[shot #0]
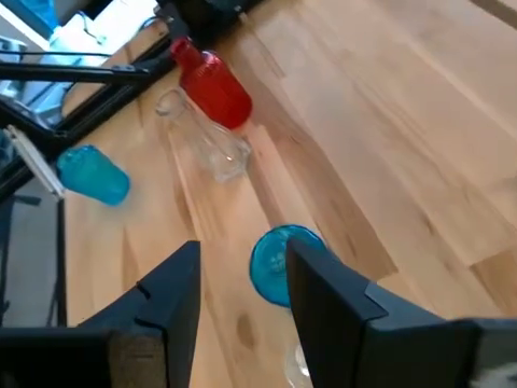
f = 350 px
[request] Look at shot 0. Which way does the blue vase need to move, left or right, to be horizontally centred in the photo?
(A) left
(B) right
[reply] (B)
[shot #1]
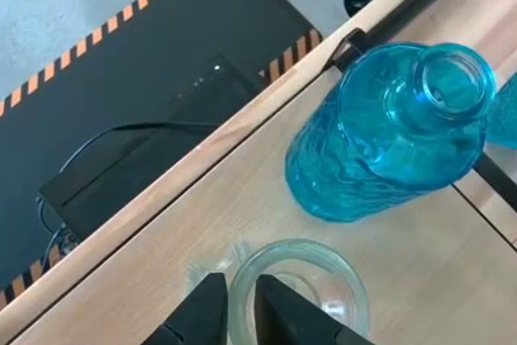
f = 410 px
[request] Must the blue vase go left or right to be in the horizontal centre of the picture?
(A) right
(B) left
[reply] (B)
